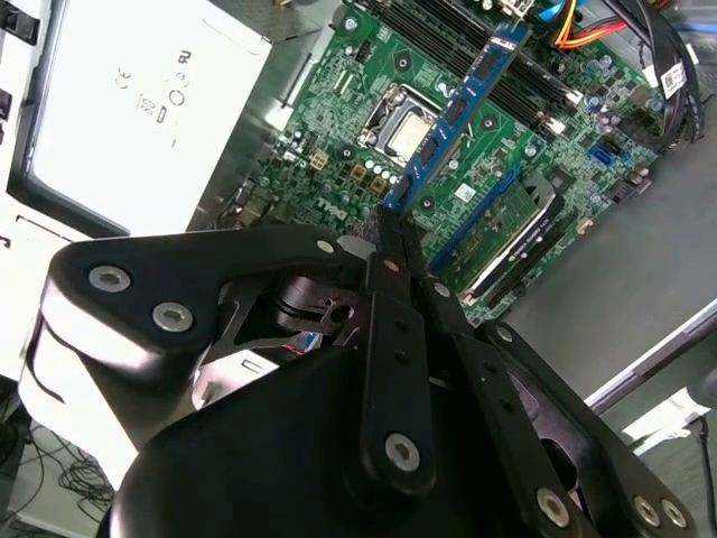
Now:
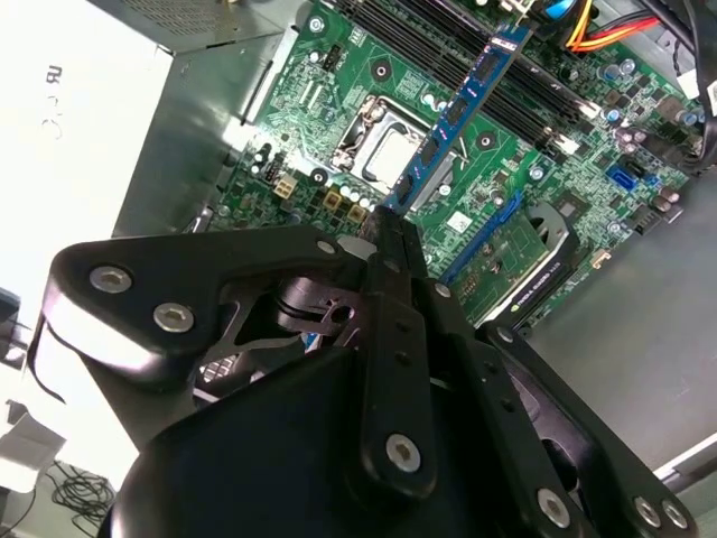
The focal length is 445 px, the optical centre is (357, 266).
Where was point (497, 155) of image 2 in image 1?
[498, 135]
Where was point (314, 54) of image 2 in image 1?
[349, 48]
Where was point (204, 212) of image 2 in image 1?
[245, 183]
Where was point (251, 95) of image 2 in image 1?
[293, 82]
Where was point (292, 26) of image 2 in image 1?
[330, 24]
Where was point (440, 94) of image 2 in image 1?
[451, 83]
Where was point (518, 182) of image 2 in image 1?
[515, 158]
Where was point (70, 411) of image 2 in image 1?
on the gripper
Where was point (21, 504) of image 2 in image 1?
[28, 488]
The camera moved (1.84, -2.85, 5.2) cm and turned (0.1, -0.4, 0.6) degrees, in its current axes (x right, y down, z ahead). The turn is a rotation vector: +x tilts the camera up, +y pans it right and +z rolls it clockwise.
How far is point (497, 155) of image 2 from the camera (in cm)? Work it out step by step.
In image 1: (498, 135)
Lens distortion: small
Without the rotation = (498, 135) rotated by (-0.1, 0.4, -0.6) degrees = (500, 134)
Parallax in y = 134 - 155 = -21 px
Pixels from centre = 134 - 266 = -132 px
Depth = (focal length * move down - pixels from centre * move ahead) / parallax = (445 * (-2.85) - (-132) * 5.2) / (-21) = (-1268.25 - (-686.4)) / (-21) = -581.85 / (-21) = 27.7 cm
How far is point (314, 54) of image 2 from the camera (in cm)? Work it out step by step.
In image 1: (349, 48)
Lens distortion: small
Without the rotation = (349, 48) rotated by (-0.1, 0.4, -0.6) degrees = (350, 49)
Parallax in x = 350 - 314 = 36 px
Pixels from centre = 350 - 357 = -7 px
Depth = (focal length * move right - pixels from centre * move ahead) / parallax = (445 * 1.84 - (-7) * 5.2) / 36 = (818.8 - (-36.4)) / 36 = 855.2 / 36 = 23.8 cm
